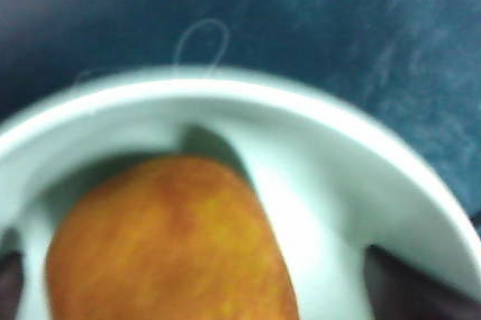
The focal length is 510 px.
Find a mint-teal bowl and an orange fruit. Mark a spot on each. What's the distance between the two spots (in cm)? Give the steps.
Mint-teal bowl: at (199, 89), depth ≈ 12.3 cm
Orange fruit: at (171, 286), depth ≈ 10.3 cm
Difference across the image ≈ 4.2 cm
Depth difference = 12.3 − 10.3 = 2.0 cm
Straight-line distance = √(difference across the image² + depth difference²) = √(4.2² + 2.0²) = 4.7 cm
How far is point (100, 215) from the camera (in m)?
0.109
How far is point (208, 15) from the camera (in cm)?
15.0
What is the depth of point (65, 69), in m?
0.149
